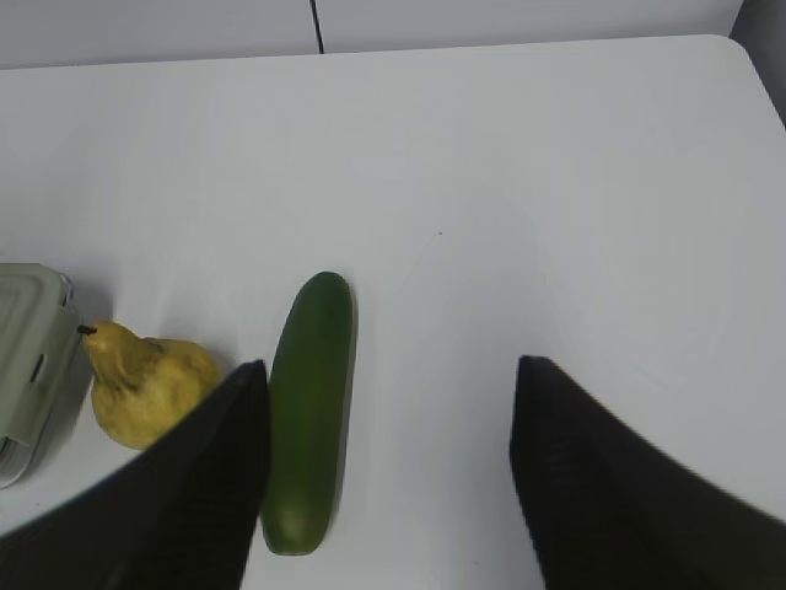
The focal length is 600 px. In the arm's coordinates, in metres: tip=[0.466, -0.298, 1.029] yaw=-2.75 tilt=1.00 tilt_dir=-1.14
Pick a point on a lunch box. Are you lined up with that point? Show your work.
Lunch box: pixel (25, 370)
Spot straight below the gripper: (408, 565)
Error right in the picture ≈ -0.216 m
Error up in the picture ≈ 0.100 m
Picture right, in the arm's axes = (cos(yaw), sin(yaw)) = (cos(-2.75), sin(-2.75)) = (-0.924, -0.382)
Picture up, in the arm's axes = (-sin(yaw), cos(yaw)) = (0.382, -0.924)
Move = error right × picture right + error up × picture up = -0.216 × (-0.924, -0.382) + 0.100 × (0.382, -0.924) = (0.238, -0.010) m
New position = tip + move = (0.466, -0.298) + (0.238, -0.010) = (0.704, -0.308) m
Distance to move = √(0.238² + (-0.010)²) = 0.238 m
Lined up (within 0.02 m)? 0.238 ≥ 0.02, so no
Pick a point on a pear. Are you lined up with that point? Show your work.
Pear: pixel (141, 387)
Spot straight below the gripper: (408, 565)
Error right in the picture ≈ -0.143 m
Error up in the picture ≈ 0.085 m
Picture right, in the arm's axes = (cos(yaw), sin(yaw)) = (cos(-2.75), sin(-2.75)) = (-0.924, -0.382)
Picture up, in the arm's axes = (-sin(yaw), cos(yaw)) = (0.382, -0.924)
Move = error right × picture right + error up × picture up = -0.143 × (-0.924, -0.382) + 0.085 × (0.382, -0.924) = (0.165, -0.024) m
New position = tip + move = (0.466, -0.298) + (0.165, -0.024) = (0.631, -0.322) m
Distance to move = √(0.165² + (-0.024)²) = 0.167 m
Lined up (within 0.02 m)? 0.167 ≥ 0.02, so no
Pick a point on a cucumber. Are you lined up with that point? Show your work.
Cucumber: pixel (308, 412)
Spot straight below the gripper: (408, 565)
Error right in the picture ≈ -0.054 m
Error up in the picture ≈ 0.074 m
Picture right, in the arm's axes = (cos(yaw), sin(yaw)) = (cos(-2.75), sin(-2.75)) = (-0.924, -0.382)
Picture up, in the arm's axes = (-sin(yaw), cos(yaw)) = (0.382, -0.924)
Move = error right × picture right + error up × picture up = -0.054 × (-0.924, -0.382) + 0.074 × (0.382, -0.924) = (0.078, -0.048) m
New position = tip + move = (0.466, -0.298) + (0.078, -0.048) = (0.544, -0.346) m
Distance to move = √(0.078² + (-0.048)²) = 0.092 m
Lined up (within 0.02 m)? 0.092 ≥ 0.02, so no
